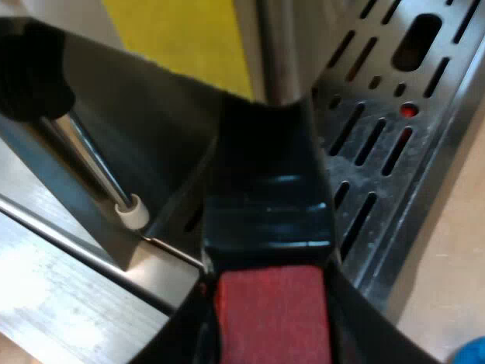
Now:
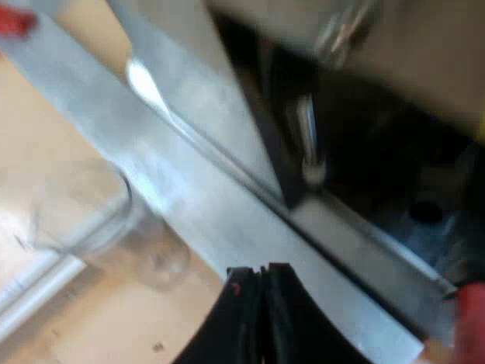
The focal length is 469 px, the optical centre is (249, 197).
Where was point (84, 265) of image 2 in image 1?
out of view
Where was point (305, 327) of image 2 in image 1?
on the gripper
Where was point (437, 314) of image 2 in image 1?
hidden
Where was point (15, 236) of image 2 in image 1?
out of view
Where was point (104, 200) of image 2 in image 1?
out of view
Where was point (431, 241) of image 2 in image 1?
hidden
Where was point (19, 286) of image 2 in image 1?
out of view
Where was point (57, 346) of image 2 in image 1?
out of view
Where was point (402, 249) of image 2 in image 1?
hidden
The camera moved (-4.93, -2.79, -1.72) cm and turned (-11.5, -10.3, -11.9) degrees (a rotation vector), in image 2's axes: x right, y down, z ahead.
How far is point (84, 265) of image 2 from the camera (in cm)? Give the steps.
Same point in image 1: out of view, so can't triangulate
Estimated depth ≈ 31.6 cm
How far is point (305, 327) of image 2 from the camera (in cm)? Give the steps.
Same point in image 1: it moves with the camera, so can't triangulate
Estimated depth ≈ 8.5 cm
